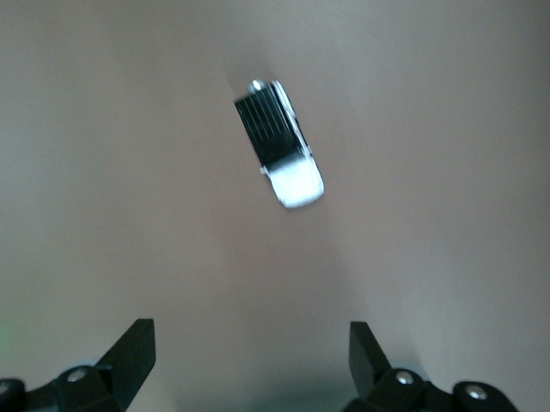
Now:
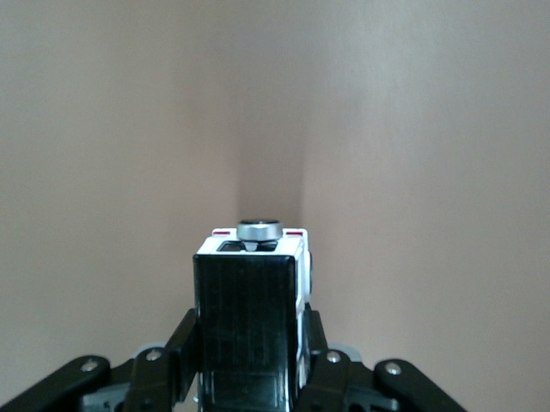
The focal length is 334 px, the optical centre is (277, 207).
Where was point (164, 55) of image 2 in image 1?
[171, 79]
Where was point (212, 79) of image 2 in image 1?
[210, 82]
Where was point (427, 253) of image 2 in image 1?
[401, 138]
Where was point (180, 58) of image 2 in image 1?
[182, 77]
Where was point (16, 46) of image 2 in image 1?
[71, 116]
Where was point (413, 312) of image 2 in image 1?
[408, 183]
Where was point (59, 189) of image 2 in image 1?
[135, 201]
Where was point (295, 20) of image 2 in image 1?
[249, 19]
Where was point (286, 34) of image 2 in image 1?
[247, 31]
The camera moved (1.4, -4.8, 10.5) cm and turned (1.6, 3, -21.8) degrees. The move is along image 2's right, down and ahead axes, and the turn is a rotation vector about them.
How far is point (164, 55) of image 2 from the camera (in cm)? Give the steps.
Same point in image 1: (171, 79)
Lens distortion: small
Without the rotation = (171, 79) rotated by (-1.6, -3, 21.8) degrees = (207, 54)
Shift in x = 207 - 164 = 43 px
Pixels from centre = 207 - 277 = -70 px
Depth = (focal length * move right - pixels from centre * move ahead) / shift = (334 * 1.4 - (-70) * 10.5) / 43 = (467.6 - (-735)) / 43 = 1202.6 / 43 = 28.0 cm
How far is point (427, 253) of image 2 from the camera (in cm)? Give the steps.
Same point in image 1: (401, 138)
Lens distortion: small
Without the rotation = (401, 138) rotated by (-1.6, -3, 21.8) degrees = (396, 195)
Shift in y = 195 - 253 = -58 px
Pixels from centre = 195 - 207 = -12 px
Depth = (focal length * move down - pixels from centre * move ahead) / shift = (334 * (-4.8) - (-12) * 10.5) / (-58) = (-1603.2 - (-126)) / (-58) = -1477.2 / (-58) = 25.5 cm
